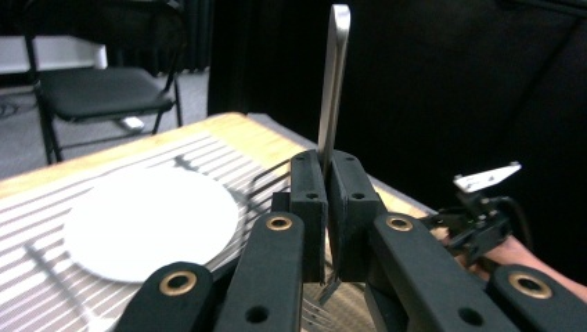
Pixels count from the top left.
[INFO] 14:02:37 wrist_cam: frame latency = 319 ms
### how far away is the plate at pixel (148,222) from the camera in this shot
A rough figure will do.
40 centimeters

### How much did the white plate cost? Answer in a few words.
Can't tell from the photo

### What's the depth of the spot at pixel (60,83) in this frame? A rough figure will do.
102 centimeters

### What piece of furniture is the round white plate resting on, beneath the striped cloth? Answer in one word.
Table

### Is the spot at pixel (533,151) more in the foreground than the spot at pixel (273,241)? Write 1 for yes and 0 for no.
0

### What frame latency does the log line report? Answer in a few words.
319 ms

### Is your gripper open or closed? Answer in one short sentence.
It is closed on a thin metal object.

### How far away does the spot at pixel (432,230) sit from the point where this was shot? A rough figure will do.
48 centimeters

